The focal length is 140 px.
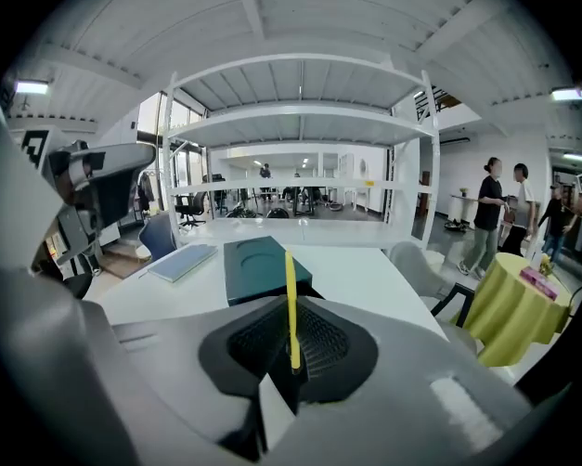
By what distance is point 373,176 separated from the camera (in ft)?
10.110

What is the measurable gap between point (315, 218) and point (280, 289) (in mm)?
2678

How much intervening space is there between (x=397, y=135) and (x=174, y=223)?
1.828 m

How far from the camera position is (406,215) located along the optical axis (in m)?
1.203

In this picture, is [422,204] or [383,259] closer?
[383,259]

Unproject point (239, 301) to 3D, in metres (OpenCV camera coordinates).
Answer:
(-0.079, 0.104, 0.196)

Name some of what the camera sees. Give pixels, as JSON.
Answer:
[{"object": "thin yellow stick", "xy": [291, 303]}]

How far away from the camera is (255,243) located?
1.278ft

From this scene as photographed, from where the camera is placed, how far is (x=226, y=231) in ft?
3.420

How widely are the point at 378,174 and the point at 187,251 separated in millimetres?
3766

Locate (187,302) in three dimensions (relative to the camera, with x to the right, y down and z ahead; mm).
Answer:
(-228, 155, 255)

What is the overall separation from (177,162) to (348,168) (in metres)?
6.280

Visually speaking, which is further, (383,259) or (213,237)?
(213,237)

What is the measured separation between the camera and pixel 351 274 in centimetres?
35.2

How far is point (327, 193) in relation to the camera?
4939mm

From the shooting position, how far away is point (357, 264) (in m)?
0.395

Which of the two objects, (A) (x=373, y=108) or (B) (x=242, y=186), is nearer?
(B) (x=242, y=186)

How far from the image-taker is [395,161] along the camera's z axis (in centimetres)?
111.6
